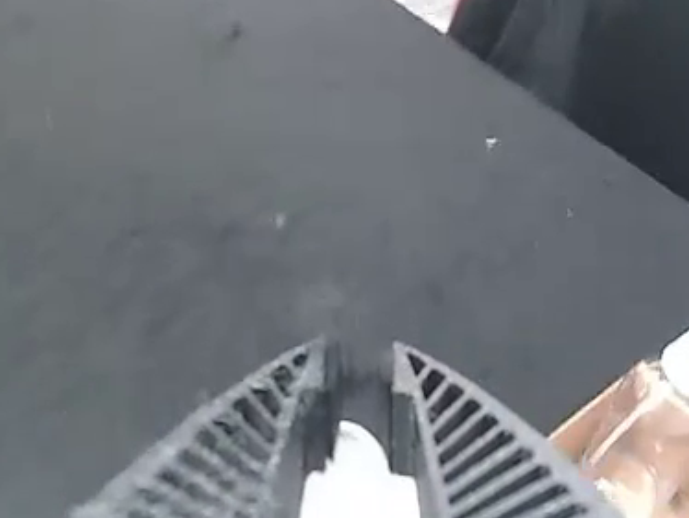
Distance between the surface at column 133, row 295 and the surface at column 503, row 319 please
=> 19.4 centimetres
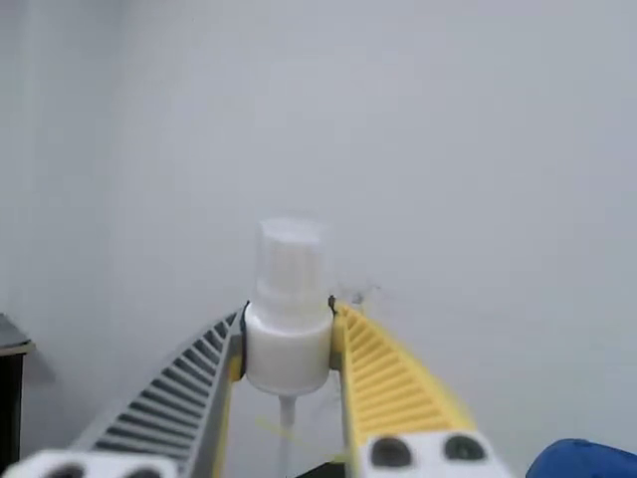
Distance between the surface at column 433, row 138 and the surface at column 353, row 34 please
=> 16.7 centimetres
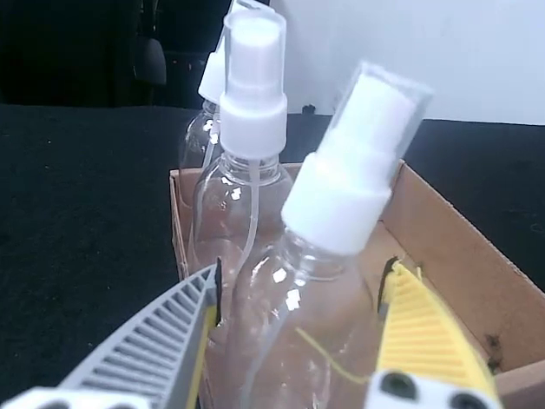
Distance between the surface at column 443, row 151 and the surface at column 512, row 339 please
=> 27.3 centimetres
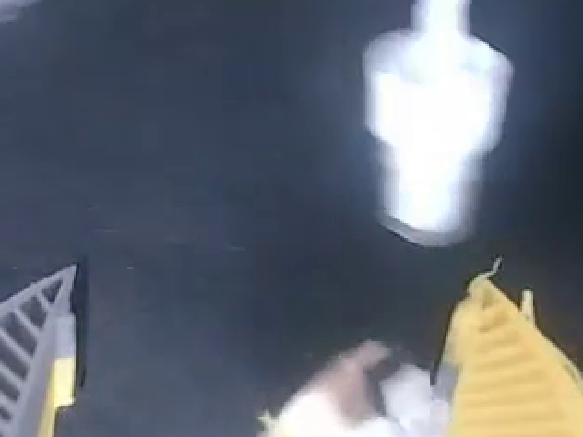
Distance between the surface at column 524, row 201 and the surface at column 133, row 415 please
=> 11.2 centimetres
